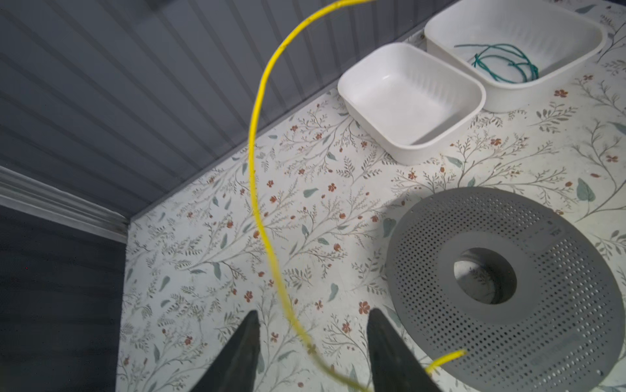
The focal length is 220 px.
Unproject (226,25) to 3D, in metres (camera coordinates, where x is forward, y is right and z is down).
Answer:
(0.417, -0.164, -0.302)

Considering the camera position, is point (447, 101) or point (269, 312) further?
point (447, 101)

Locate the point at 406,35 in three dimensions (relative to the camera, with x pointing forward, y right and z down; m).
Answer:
(0.566, 0.240, -0.386)

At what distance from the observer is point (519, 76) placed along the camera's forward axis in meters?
0.391

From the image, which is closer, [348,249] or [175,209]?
[348,249]

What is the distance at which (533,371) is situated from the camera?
0.632 ft

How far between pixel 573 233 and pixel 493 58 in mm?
356

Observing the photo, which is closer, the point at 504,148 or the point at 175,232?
the point at 504,148

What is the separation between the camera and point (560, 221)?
0.232 m

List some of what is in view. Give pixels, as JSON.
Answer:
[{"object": "thin bright yellow insulated wire", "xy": [252, 162]}]

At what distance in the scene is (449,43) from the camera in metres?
0.473

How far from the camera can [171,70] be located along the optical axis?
0.430 meters

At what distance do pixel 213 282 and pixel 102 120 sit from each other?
377 mm

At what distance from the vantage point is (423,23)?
0.565 metres

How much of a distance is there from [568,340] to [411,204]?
0.682 feet

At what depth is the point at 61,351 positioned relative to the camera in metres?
0.393

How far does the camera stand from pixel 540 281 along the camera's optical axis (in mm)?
217

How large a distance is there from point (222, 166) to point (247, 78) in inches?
8.05
